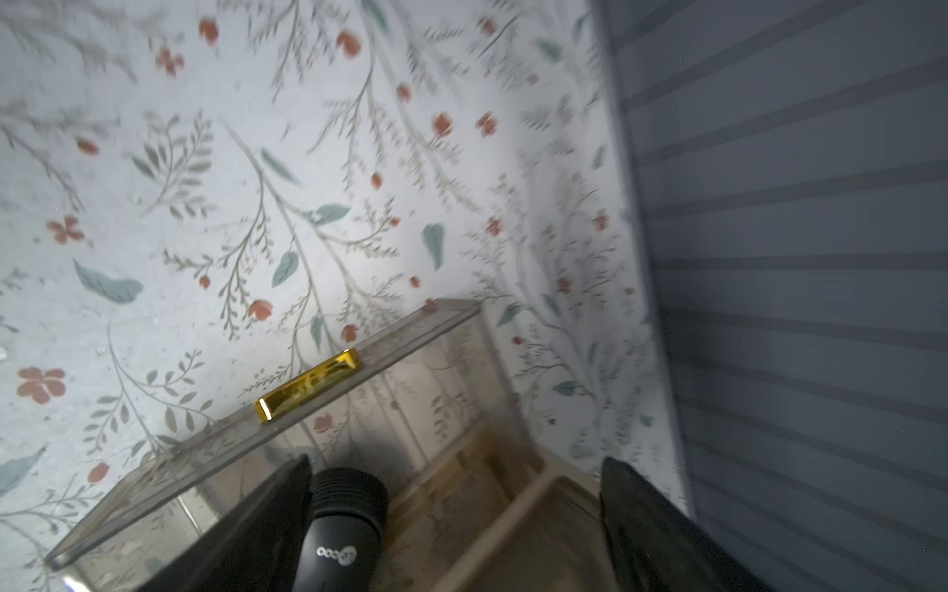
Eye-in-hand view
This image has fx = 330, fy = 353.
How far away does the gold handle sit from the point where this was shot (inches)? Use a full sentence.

In this image, the depth of the gold handle is roughly 6.6 inches.

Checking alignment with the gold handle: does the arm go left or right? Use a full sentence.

From the hand's current position, the gold handle is to the left.

